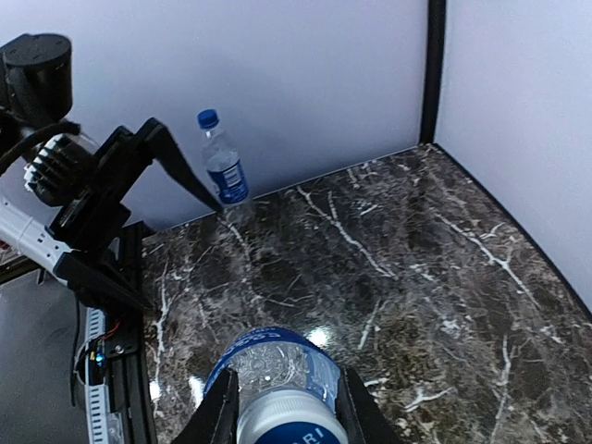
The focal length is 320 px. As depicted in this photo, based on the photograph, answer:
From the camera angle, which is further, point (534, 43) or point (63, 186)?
point (534, 43)

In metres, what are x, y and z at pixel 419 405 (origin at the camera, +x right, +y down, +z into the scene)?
(0.174, 0.241, 0.345)

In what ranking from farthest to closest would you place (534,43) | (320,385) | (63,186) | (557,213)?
(557,213), (534,43), (63,186), (320,385)

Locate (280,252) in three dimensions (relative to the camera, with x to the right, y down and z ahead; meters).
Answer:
(-0.011, 0.051, 0.554)

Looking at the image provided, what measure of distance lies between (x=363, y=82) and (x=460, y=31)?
23.8 centimetres

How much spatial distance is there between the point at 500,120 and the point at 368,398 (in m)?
0.62

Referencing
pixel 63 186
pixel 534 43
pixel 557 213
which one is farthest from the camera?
pixel 557 213

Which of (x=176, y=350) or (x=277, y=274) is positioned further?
(x=277, y=274)

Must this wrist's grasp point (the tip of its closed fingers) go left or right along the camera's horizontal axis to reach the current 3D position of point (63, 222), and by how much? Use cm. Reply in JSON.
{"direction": "left", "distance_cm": 16.9}

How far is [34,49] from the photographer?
0.16m

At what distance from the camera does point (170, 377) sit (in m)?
0.42

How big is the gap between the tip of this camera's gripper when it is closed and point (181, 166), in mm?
185

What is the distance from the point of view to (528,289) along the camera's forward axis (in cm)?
41.6

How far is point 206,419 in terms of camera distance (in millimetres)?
64

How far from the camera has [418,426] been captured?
0.33 m

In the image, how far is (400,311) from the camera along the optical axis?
443 millimetres

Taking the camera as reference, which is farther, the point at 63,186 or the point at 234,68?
the point at 234,68

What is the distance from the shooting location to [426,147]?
0.69 meters

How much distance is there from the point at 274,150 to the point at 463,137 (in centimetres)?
42.6

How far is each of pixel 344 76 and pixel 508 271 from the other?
0.48 metres

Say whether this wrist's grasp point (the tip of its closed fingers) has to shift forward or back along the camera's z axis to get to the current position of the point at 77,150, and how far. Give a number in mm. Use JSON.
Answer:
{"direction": "forward", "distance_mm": 44}

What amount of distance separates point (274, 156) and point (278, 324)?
352 mm

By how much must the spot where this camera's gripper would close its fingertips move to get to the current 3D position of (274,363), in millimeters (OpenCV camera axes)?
(-5, -1, 15)

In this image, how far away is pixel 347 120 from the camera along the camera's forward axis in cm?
65.2

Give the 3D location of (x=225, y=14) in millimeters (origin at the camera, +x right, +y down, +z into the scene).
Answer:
(-101, -338, 432)

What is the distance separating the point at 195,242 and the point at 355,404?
562 millimetres

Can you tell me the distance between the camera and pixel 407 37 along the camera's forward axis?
0.55 metres
